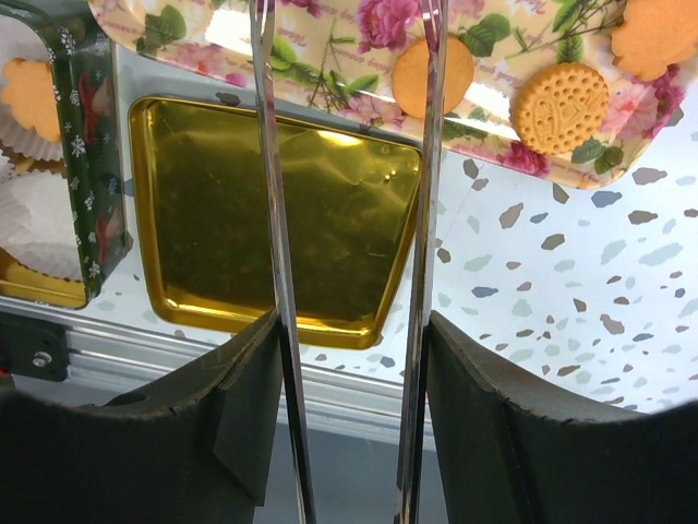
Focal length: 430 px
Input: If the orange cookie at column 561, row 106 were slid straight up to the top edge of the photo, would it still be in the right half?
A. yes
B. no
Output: A
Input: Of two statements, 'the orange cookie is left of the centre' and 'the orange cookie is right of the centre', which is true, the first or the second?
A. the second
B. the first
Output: A
